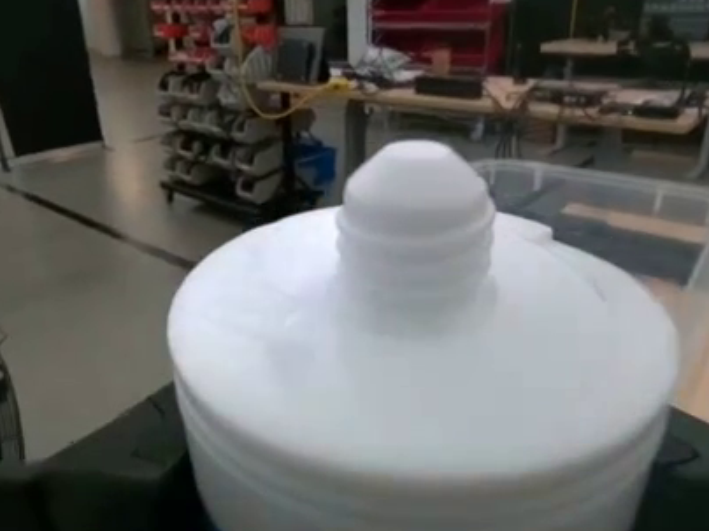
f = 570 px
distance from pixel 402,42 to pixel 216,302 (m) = 5.06
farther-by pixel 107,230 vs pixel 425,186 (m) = 2.98
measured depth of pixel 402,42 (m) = 4.75
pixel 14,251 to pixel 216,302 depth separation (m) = 2.71
